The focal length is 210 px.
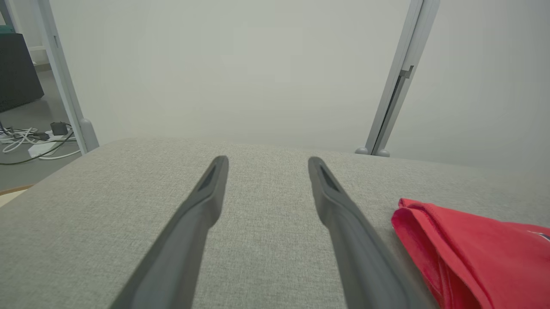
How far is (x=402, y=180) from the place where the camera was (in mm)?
323

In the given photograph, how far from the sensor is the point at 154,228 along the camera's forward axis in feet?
0.703

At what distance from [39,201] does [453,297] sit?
1.412ft

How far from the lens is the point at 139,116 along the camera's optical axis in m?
0.727

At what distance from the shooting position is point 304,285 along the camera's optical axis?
0.175m

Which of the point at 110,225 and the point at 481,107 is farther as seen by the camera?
the point at 481,107

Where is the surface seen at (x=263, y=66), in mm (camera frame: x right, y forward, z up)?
(-34, 610, 238)

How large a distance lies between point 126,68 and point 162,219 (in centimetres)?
63.9

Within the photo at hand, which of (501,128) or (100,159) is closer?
(100,159)

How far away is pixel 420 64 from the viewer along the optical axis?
56.6 centimetres

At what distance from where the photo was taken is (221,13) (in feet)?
1.812

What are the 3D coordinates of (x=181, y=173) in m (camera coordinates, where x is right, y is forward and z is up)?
(-0.135, 0.302, -0.036)

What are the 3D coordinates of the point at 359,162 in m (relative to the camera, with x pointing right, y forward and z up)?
(0.152, 0.375, -0.025)

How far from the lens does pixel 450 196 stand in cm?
29.1

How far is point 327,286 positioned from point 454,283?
0.307 ft

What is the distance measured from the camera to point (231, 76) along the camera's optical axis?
0.630m

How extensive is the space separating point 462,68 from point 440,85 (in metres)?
0.066

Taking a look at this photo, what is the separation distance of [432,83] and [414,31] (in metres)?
0.155

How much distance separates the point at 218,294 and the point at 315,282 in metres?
0.080

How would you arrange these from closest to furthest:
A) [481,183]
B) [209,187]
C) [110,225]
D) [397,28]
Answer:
[209,187] < [110,225] < [481,183] < [397,28]

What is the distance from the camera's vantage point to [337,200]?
7.8 cm

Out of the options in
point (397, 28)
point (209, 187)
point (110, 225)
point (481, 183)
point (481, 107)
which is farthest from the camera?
point (481, 107)
